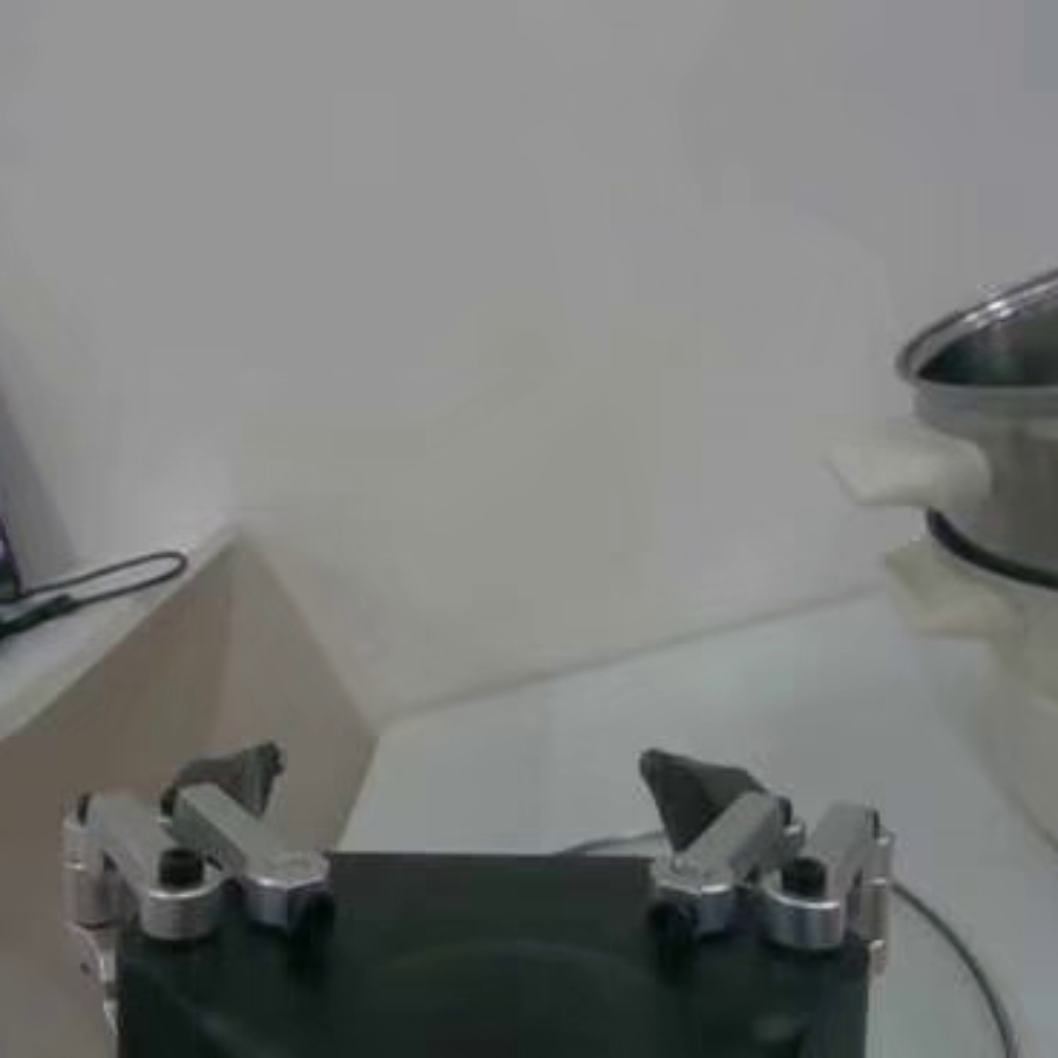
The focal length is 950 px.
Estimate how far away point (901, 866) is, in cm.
43.6
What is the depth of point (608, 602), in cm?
73.1
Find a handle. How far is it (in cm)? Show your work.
Pixel: (907, 464)
Edges: (826, 458), (989, 470)
Span in pixels = √((989 - 826)² + (470 - 458)²) = 163 px
Real span ≈ 6.3 cm
Depth = focal length × real span / span in pixels = 950 × 6.3 / 163 = 36.7 cm
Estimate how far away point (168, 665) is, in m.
0.81
